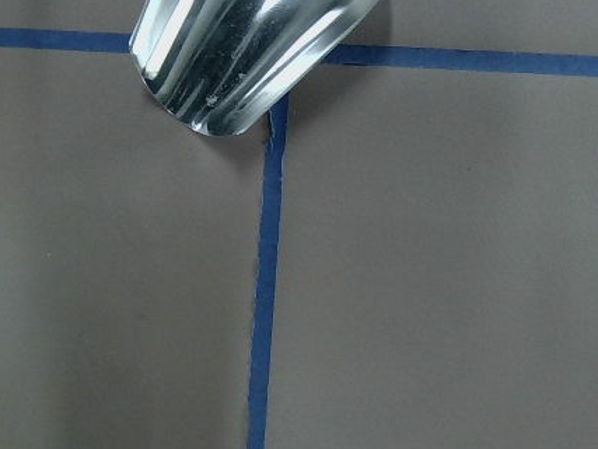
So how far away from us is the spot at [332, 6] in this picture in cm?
About 29.8 cm
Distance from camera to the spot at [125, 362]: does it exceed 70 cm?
No
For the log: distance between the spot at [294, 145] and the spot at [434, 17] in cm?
About 9.3 cm
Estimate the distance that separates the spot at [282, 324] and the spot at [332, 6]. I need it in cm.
About 15.6 cm
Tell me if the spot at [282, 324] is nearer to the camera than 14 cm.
No
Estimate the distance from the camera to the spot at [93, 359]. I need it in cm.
About 32.9 cm
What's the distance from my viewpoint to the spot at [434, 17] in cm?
About 32.2 cm
